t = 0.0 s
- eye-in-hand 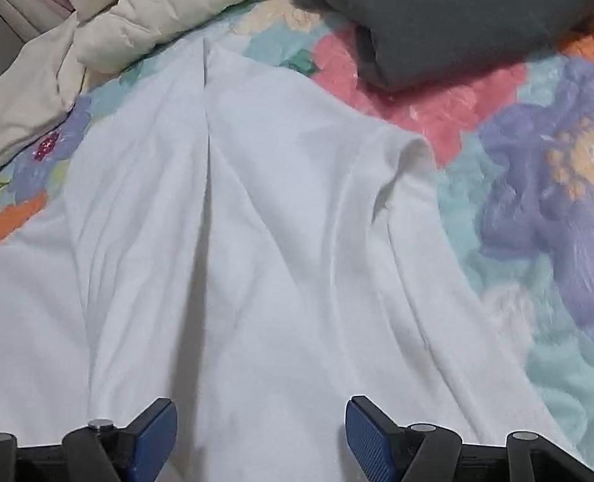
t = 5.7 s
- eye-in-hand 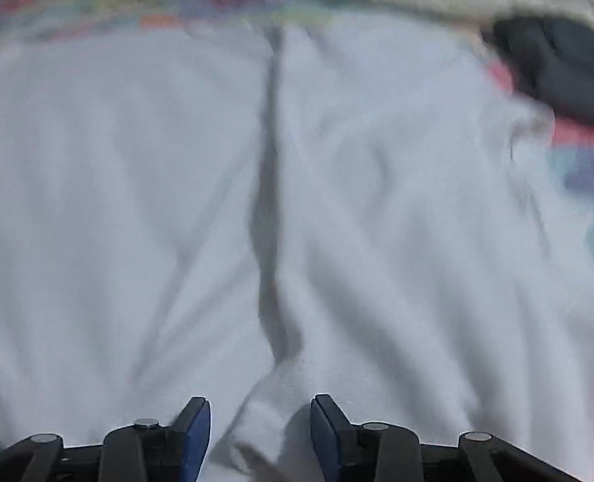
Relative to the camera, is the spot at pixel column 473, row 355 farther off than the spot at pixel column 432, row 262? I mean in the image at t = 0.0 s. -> no
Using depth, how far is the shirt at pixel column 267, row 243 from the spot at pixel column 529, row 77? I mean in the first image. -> 17.6 centimeters
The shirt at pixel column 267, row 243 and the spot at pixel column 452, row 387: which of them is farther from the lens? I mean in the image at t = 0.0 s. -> the shirt at pixel column 267, row 243
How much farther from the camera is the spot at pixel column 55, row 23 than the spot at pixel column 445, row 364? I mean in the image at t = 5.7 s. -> 48.3 centimeters
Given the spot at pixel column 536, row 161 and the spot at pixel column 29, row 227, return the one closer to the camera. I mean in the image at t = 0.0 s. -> the spot at pixel column 536, row 161
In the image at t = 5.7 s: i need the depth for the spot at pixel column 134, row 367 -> 17.4 centimeters
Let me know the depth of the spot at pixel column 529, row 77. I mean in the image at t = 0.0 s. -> 22.9 centimeters
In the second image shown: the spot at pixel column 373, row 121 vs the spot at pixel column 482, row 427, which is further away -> the spot at pixel column 373, row 121
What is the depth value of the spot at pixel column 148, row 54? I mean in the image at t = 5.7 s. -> 44.4 centimeters
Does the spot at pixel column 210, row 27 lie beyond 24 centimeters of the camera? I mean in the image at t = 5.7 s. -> yes
